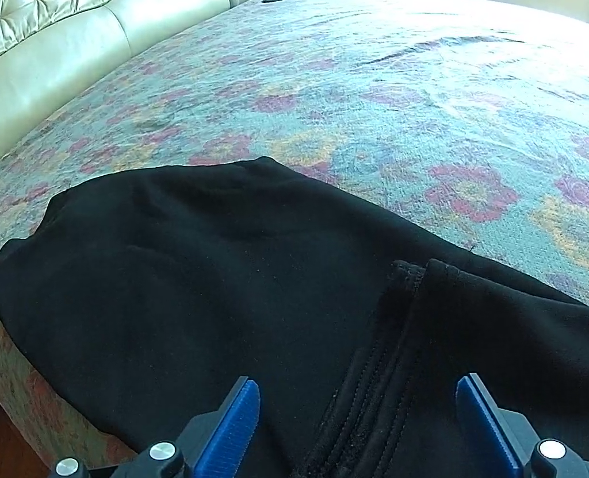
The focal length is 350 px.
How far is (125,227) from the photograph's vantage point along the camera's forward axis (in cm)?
27.0

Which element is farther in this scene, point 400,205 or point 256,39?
point 256,39

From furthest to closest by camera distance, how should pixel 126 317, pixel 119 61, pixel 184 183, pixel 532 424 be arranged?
pixel 119 61 > pixel 184 183 > pixel 126 317 > pixel 532 424

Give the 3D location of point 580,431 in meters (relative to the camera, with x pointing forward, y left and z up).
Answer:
(0.098, -0.122, -0.081)

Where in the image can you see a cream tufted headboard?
(71,50)

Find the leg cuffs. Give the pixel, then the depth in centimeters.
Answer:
[359,435], 13.1 centimeters

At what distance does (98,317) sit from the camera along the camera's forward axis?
212 mm

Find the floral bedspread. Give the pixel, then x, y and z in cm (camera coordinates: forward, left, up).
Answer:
(474, 108), at (35.7, -20.1, 16.2)

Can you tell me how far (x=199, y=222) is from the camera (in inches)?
10.17

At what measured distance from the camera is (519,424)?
6.8cm

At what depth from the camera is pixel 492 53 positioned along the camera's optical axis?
1.678 ft

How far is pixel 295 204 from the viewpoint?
0.249 meters

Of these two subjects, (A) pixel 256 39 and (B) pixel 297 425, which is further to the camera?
(A) pixel 256 39

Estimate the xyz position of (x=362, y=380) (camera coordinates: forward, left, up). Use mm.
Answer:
(152, -30, -65)

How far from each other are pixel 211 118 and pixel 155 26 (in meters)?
0.963

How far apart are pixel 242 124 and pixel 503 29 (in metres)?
0.722

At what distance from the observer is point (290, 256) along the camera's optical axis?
0.219 m

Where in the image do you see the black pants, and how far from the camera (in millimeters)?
(301,320), 186 millimeters

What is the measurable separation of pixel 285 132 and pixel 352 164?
10.3 cm

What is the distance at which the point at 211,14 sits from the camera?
125.6 centimetres

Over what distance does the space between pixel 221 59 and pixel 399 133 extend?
52.8cm
